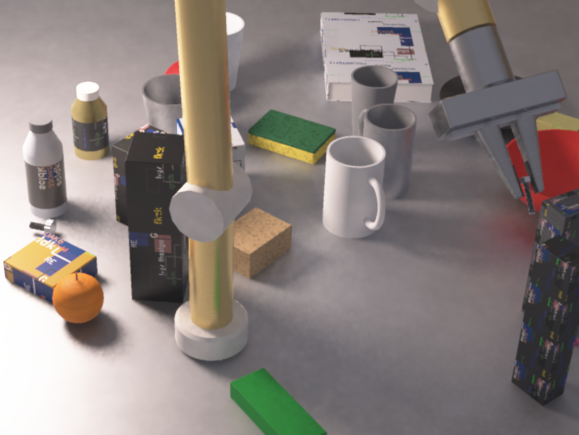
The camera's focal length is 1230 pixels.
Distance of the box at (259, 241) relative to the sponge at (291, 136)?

0.28 m

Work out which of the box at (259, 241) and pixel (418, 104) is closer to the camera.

the box at (259, 241)

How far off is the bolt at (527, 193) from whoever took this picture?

1.16 m

